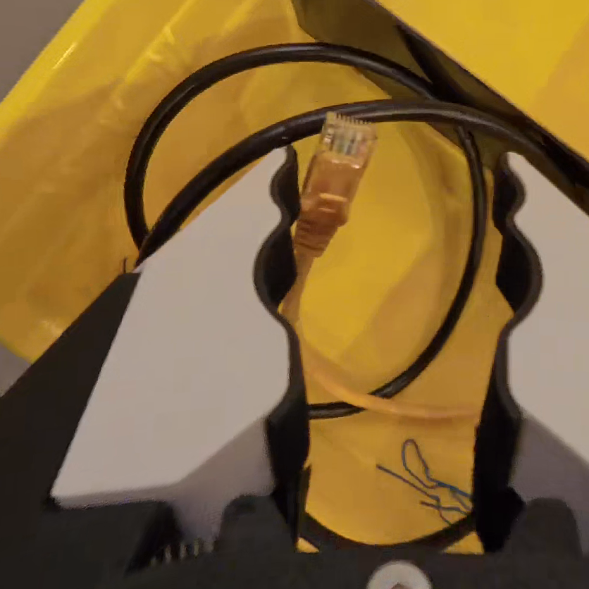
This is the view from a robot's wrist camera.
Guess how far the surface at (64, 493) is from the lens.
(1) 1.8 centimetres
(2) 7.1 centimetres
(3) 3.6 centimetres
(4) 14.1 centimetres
2

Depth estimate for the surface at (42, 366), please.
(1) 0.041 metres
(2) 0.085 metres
2

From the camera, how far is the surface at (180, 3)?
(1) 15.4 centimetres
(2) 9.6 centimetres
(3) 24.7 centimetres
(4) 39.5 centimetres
1

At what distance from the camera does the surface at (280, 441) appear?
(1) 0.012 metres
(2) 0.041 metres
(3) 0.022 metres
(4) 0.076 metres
4

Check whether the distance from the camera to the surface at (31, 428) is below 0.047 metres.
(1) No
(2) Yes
1

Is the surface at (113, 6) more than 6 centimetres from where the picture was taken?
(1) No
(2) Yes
2

